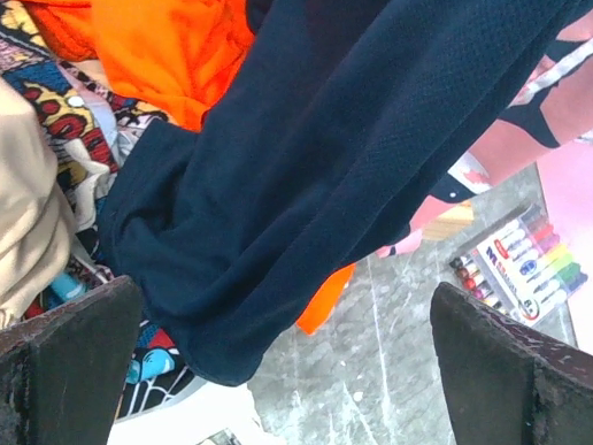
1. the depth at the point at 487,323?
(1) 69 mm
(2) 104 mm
2
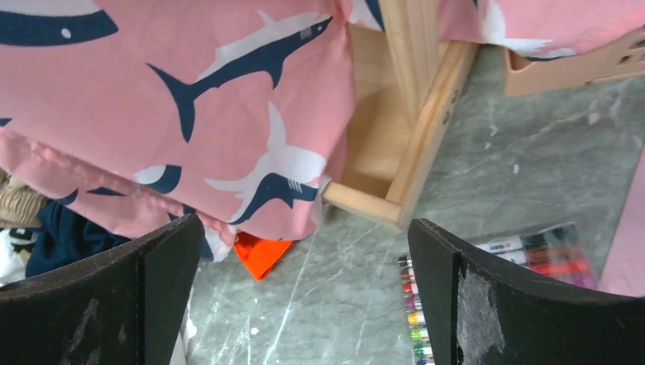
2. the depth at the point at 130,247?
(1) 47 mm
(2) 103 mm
2
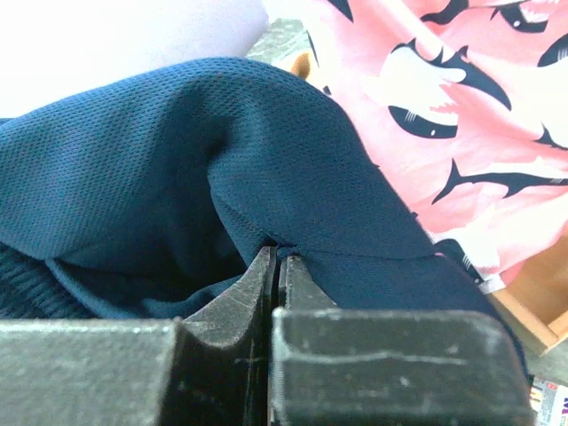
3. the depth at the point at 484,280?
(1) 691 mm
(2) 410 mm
2
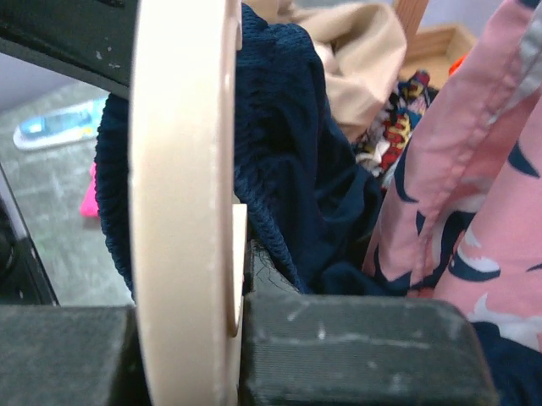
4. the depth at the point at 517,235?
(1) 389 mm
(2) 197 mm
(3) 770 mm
2
